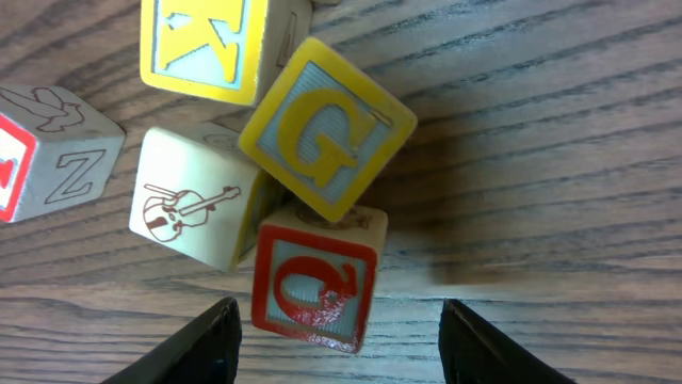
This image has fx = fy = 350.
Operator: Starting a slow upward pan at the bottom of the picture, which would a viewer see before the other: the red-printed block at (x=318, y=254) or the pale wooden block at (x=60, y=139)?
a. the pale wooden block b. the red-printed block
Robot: b.
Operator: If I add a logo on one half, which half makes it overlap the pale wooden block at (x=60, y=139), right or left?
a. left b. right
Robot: a.
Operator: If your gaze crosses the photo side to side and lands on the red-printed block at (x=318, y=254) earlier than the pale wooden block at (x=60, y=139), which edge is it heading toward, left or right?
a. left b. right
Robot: a.
